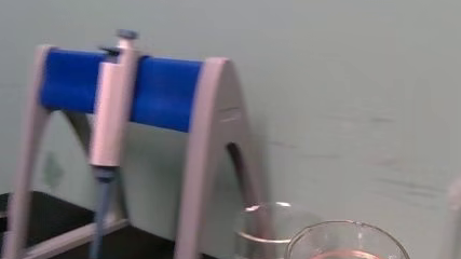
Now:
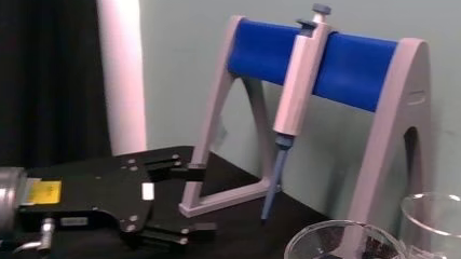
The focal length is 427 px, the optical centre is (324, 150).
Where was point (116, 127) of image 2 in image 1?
out of view
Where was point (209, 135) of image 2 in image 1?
[27, 178]
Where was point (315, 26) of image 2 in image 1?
[121, 52]
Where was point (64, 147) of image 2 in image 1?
out of view
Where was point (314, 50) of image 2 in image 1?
[123, 76]
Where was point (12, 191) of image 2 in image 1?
out of view
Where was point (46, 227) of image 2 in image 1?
out of view
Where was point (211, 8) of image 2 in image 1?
[23, 37]
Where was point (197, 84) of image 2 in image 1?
[19, 123]
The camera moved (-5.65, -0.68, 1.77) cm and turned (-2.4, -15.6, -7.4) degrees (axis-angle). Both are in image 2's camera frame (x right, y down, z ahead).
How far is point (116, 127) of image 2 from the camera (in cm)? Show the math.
In image 1: out of view, so can't triangulate
Depth ≈ 105.5 cm
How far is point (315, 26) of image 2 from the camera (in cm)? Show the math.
In image 1: (121, 52)
Lens distortion: small
Without the rotation = (121, 52) rotated by (2.4, 15.6, 7.4) degrees = (262, 25)
Parallax in x = 262 - 315 = -53 px
Pixels from centre = 262 - 324 = -62 px
Depth = (focal length × move right - pixels from centre × move ahead) / parallax = (427 × (-5.65) - (-62) × 1.77) / (-53) = (-2412.55 - (-109.74)) / (-53) = -2302.81 / (-53) = 43.4 cm
